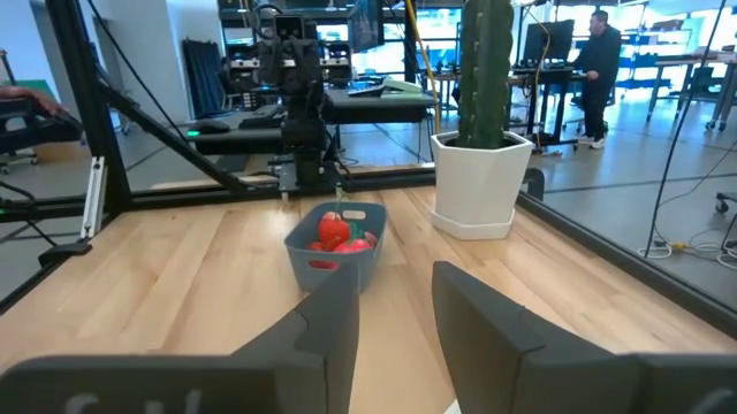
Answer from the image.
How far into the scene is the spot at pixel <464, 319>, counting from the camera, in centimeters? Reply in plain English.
The spot at pixel <464, 319> has a depth from the camera of 8.1 cm.
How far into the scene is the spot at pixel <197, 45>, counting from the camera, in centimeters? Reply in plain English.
The spot at pixel <197, 45> has a depth from the camera of 453.5 cm.
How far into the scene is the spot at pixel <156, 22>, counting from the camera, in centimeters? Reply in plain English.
The spot at pixel <156, 22> has a depth from the camera of 449.7 cm.
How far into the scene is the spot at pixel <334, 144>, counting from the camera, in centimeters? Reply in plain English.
The spot at pixel <334, 144> has a depth from the camera of 77.2 cm.
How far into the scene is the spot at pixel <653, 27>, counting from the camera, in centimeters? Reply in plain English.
The spot at pixel <653, 27> has a depth from the camera of 403.0 cm.
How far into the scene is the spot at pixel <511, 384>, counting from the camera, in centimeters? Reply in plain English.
The spot at pixel <511, 384> has a depth from the camera of 6.2 cm.
